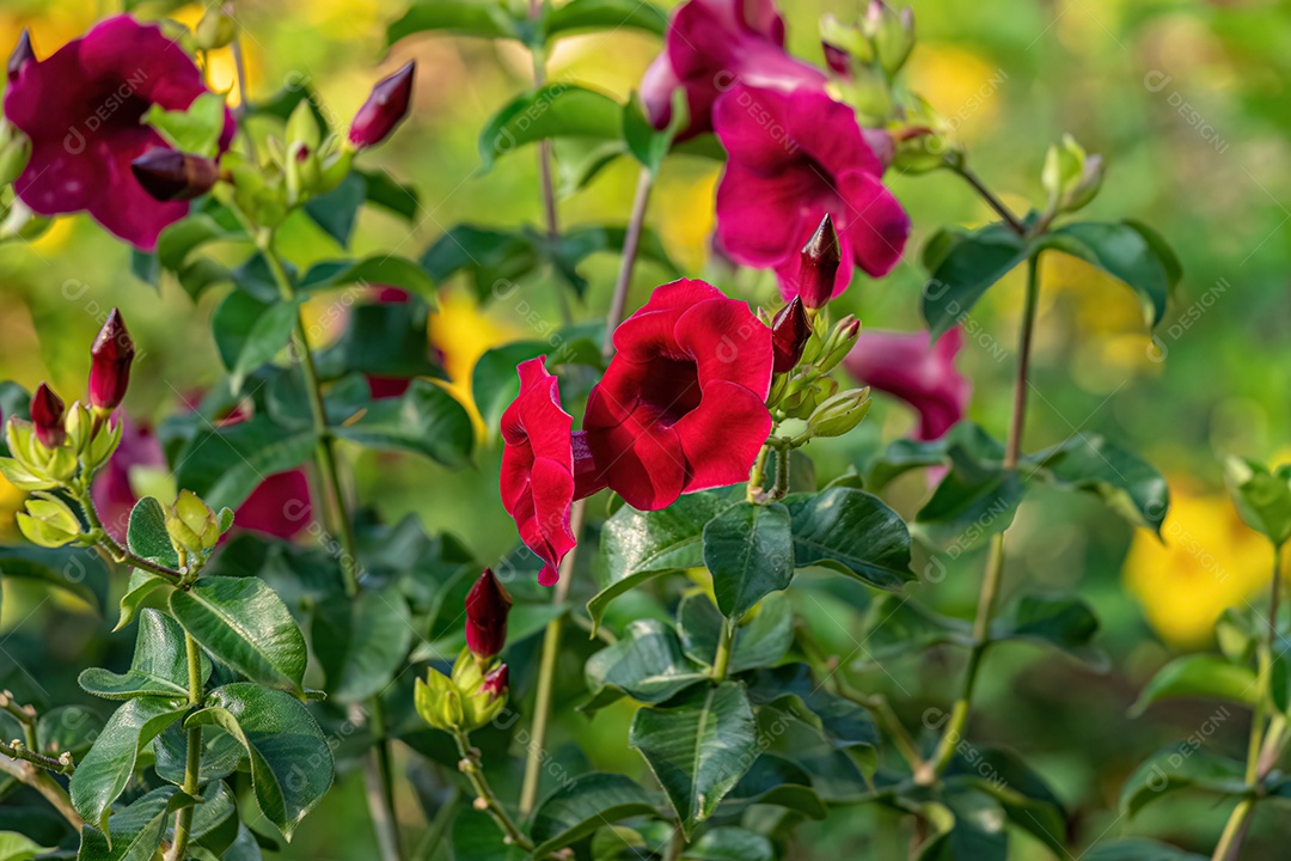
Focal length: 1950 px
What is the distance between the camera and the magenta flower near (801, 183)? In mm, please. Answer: about 688 mm
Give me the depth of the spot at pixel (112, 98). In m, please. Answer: about 0.719 m
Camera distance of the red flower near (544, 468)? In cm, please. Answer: about 54.8 cm
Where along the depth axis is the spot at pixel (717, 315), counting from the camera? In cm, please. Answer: about 54.0 cm
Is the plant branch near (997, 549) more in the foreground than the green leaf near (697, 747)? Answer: no
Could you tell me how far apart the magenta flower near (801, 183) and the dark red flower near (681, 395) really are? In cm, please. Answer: about 14.8 cm
